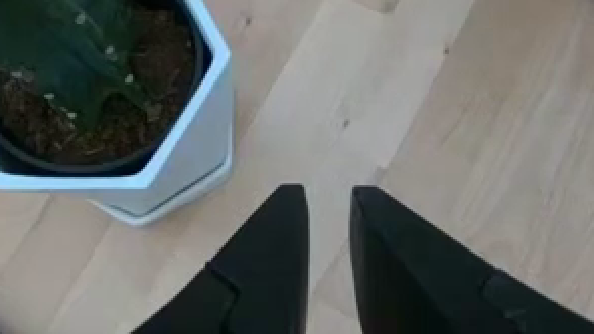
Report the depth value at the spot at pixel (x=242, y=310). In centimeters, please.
Seen from the camera, the spot at pixel (x=242, y=310) lies at a depth of 6.7 centimeters.
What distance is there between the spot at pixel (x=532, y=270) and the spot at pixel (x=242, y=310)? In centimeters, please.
The estimated distance from the spot at pixel (x=242, y=310) to the spot at pixel (x=532, y=270) is 37.1 centimeters.
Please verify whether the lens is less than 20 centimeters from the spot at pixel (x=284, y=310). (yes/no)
Yes.
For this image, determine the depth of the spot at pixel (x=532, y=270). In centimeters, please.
Relative to the camera, the spot at pixel (x=532, y=270) sits at a depth of 40.4 centimeters.
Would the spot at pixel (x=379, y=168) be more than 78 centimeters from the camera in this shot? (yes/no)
No.
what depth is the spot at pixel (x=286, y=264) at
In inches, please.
Looking through the camera, the spot at pixel (x=286, y=264) is about 3.1 inches away.
